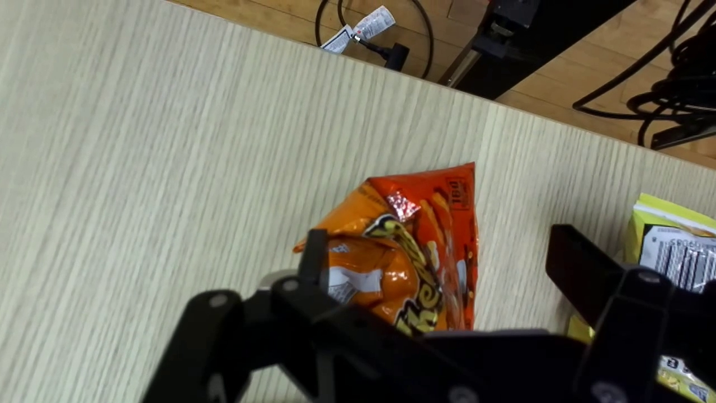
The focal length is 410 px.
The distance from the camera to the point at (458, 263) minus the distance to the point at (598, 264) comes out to 76mm.
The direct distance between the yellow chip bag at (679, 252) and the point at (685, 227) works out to 11mm.
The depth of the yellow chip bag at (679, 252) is 177mm.
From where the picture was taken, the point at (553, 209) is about 234mm away.
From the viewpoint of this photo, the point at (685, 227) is 179mm away.
